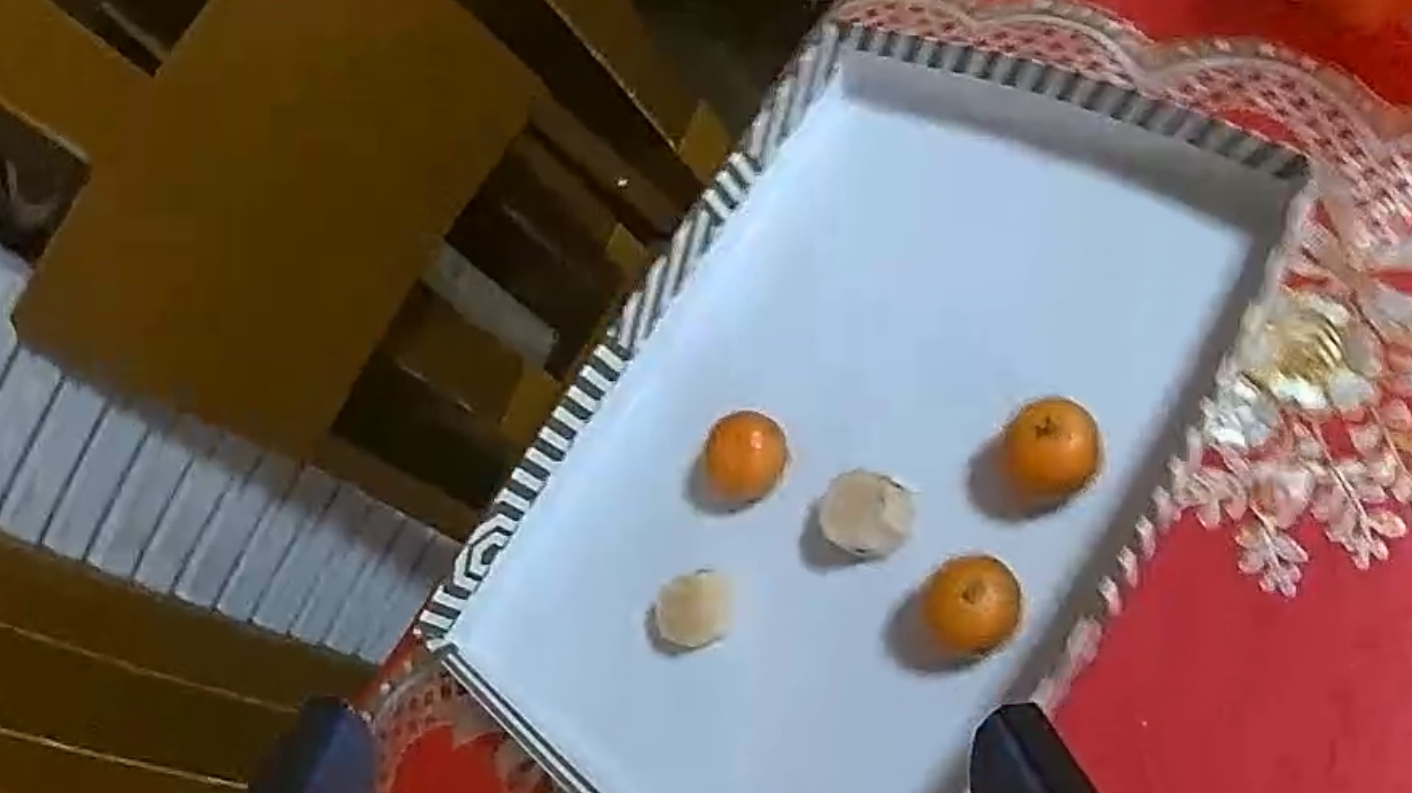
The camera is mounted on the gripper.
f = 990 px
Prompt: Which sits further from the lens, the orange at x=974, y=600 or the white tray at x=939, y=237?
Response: the white tray

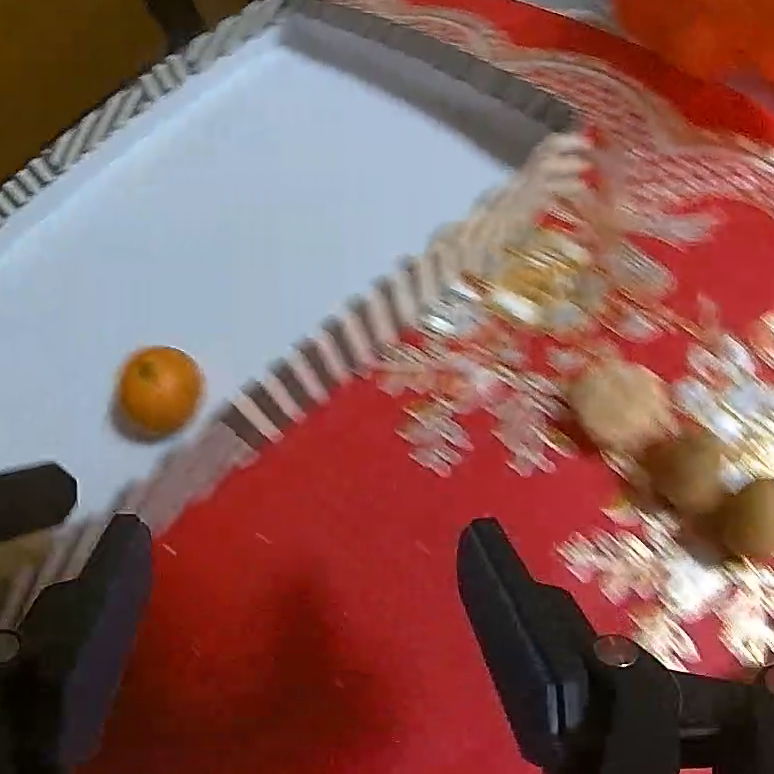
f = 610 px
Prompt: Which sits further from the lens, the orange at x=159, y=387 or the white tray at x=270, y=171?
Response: the white tray

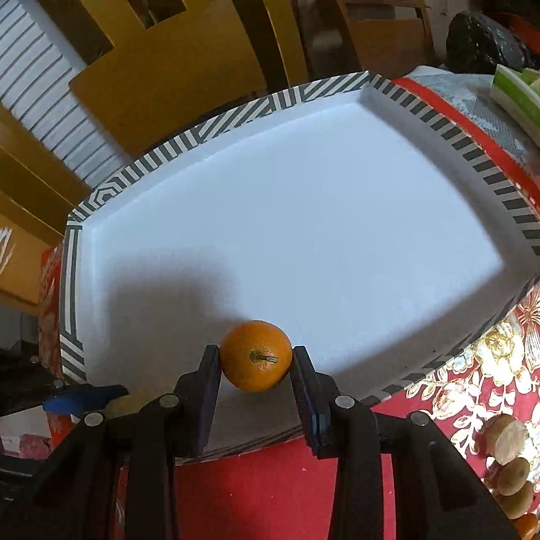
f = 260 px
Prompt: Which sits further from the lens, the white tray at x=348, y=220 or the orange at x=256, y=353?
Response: the white tray

